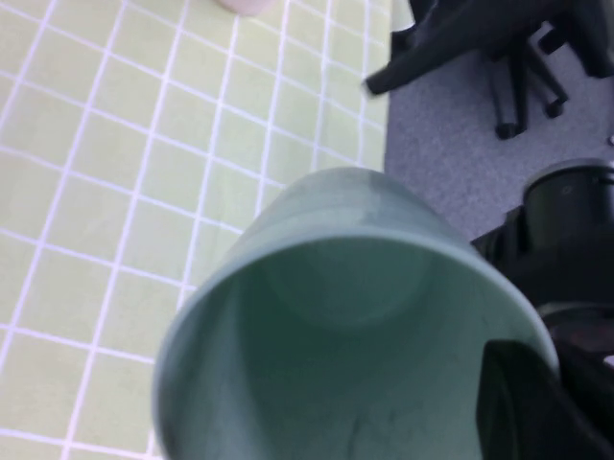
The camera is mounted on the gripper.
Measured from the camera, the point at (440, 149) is 1.135 m away.
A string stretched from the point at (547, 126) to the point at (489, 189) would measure 0.270 m.
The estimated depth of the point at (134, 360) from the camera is 0.239 m.
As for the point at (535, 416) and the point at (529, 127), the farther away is the point at (529, 127).
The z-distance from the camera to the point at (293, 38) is 0.327 m.
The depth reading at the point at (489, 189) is 1.154 m.
